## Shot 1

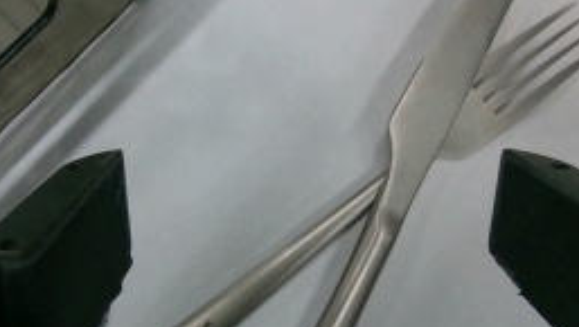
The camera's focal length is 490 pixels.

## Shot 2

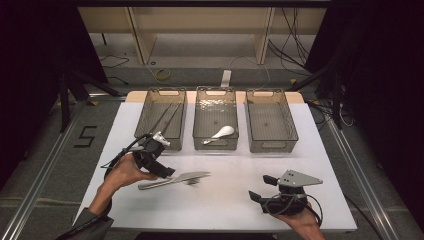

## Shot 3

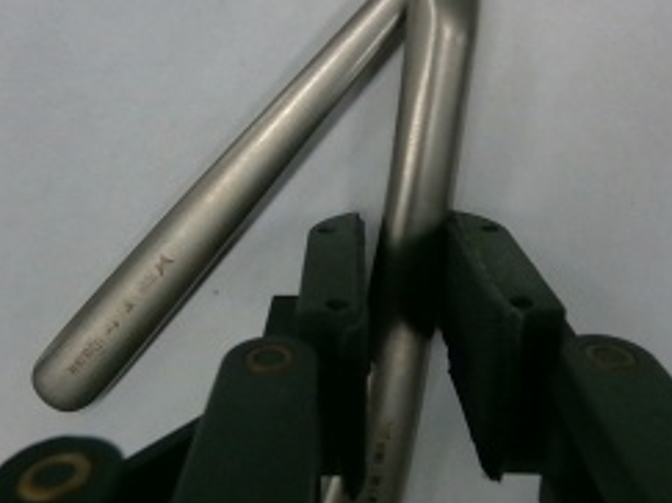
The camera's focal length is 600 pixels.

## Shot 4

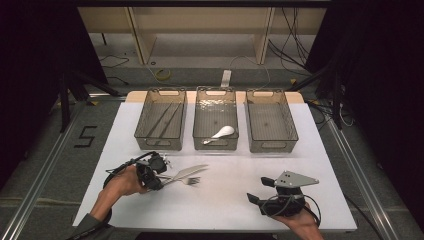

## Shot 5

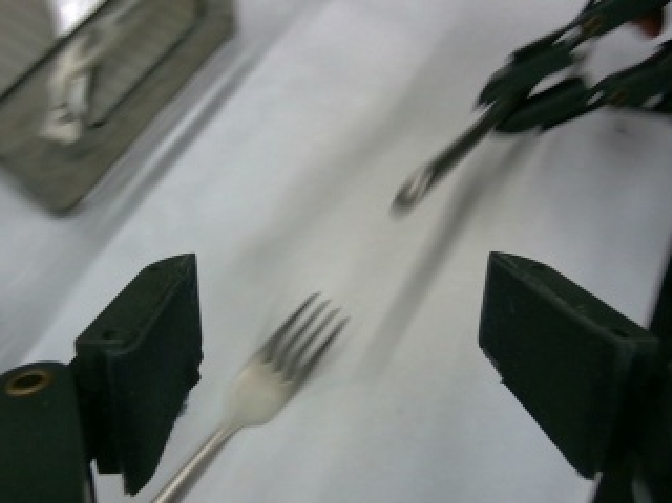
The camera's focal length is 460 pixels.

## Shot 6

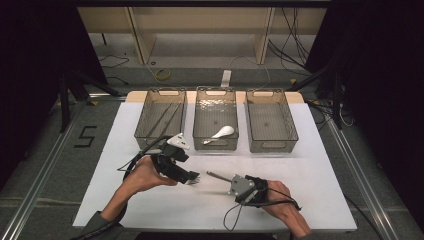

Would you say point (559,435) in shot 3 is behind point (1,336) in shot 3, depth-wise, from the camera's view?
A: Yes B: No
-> B
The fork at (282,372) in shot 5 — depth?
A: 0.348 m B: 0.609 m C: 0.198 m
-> C
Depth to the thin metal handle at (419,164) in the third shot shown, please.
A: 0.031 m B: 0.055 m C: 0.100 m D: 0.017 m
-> C
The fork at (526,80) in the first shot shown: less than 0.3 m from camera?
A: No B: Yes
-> B
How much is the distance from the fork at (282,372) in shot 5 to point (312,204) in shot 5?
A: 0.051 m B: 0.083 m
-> B
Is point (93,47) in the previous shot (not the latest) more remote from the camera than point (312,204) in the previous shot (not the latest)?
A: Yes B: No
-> B
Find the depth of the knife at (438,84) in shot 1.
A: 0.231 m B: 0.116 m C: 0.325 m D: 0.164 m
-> D
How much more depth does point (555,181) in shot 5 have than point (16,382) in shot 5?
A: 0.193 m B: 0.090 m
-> A
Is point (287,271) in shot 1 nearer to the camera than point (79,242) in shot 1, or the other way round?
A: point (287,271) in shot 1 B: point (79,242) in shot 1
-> B
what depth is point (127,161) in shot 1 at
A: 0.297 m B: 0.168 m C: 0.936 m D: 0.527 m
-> B
